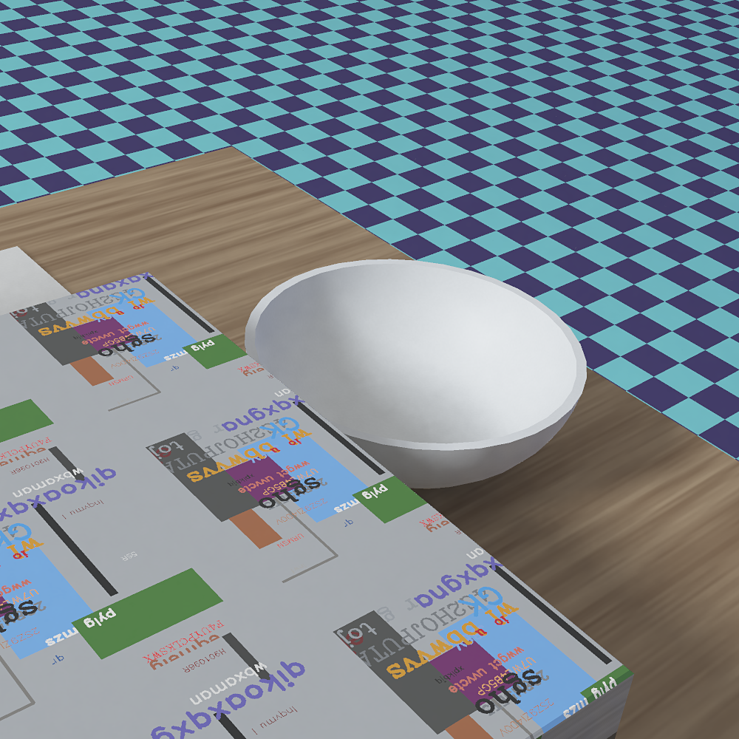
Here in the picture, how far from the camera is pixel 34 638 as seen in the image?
0.816 ft

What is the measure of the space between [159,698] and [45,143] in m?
2.040

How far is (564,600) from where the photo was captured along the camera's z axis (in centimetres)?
34.9

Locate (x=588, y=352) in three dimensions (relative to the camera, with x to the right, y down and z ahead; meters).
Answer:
(0.303, -0.024, 1.785)

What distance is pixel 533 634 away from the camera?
26.2cm

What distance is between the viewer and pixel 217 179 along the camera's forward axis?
53.7 cm

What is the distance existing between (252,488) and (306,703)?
63 millimetres

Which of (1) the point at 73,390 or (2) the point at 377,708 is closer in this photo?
(2) the point at 377,708

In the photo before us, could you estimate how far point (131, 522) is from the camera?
0.279 metres

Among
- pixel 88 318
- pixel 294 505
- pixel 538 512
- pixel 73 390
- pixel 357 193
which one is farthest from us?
pixel 357 193

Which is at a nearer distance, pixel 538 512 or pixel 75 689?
pixel 75 689

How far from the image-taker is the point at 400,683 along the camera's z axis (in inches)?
9.76

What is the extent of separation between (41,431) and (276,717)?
0.100 m

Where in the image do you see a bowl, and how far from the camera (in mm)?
[423, 364], 424 mm

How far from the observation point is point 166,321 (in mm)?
345

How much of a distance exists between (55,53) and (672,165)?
118.9 centimetres

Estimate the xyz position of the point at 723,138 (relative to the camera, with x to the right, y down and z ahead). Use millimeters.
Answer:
(672, -439, 2456)

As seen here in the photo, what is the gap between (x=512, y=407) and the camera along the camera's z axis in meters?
0.404
